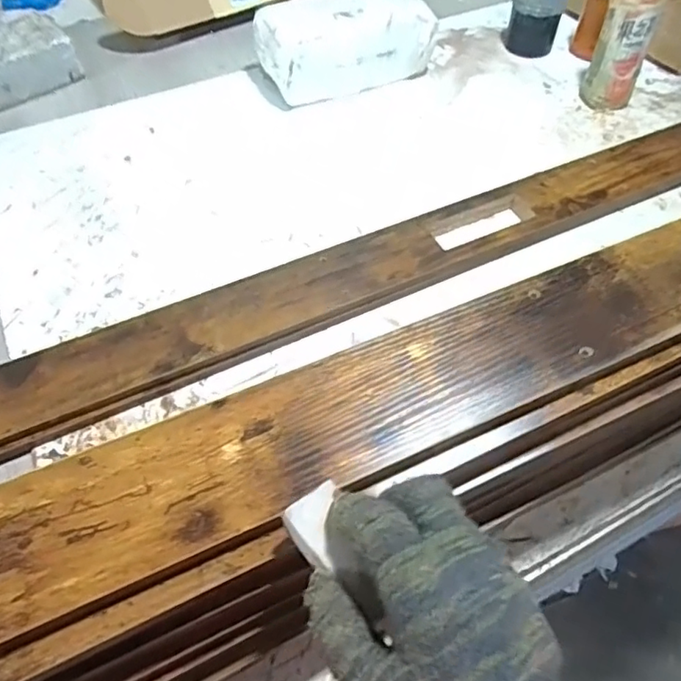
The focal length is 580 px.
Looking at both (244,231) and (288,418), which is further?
(244,231)

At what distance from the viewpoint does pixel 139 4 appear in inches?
37.56

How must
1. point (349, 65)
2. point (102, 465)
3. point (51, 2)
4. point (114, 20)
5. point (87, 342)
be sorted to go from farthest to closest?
point (51, 2) > point (114, 20) > point (349, 65) > point (87, 342) > point (102, 465)

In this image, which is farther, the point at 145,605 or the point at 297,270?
the point at 297,270

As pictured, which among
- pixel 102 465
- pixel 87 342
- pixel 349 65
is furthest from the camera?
pixel 349 65

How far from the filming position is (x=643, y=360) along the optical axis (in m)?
0.371

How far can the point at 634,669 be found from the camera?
1.160m

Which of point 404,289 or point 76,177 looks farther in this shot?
point 76,177

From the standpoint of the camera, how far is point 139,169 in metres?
0.794

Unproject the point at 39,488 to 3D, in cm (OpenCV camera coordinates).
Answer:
(-16.4, 8.1, 31.7)

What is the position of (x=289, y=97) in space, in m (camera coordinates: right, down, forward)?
(-0.073, -0.350, 0.857)

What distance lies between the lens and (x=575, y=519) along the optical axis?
484mm

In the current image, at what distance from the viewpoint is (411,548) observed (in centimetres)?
23.3

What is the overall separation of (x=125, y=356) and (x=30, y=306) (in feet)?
0.559

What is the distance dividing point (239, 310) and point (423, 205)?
0.936ft

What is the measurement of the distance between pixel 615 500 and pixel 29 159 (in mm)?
830

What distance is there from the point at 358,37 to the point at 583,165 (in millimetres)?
360

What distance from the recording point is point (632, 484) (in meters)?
0.505

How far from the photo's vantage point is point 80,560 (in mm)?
292

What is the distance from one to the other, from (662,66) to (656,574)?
42.10 inches

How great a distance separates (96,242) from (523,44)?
2.413ft

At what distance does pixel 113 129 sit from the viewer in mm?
858

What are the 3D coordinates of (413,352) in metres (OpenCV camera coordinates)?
(0.047, 0.008, 0.367)
